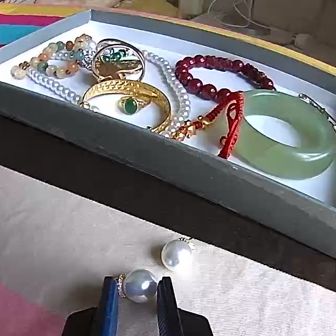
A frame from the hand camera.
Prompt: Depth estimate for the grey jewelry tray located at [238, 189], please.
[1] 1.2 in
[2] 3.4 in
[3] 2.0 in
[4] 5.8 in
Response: 4

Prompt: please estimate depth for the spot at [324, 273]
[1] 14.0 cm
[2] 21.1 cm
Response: 1

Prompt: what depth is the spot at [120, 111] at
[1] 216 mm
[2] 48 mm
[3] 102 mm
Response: 1

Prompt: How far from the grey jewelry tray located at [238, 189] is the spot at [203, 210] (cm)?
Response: 2.4 cm.

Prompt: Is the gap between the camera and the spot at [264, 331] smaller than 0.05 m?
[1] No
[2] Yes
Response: 1

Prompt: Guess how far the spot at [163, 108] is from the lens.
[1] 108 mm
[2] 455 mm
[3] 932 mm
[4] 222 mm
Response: 4

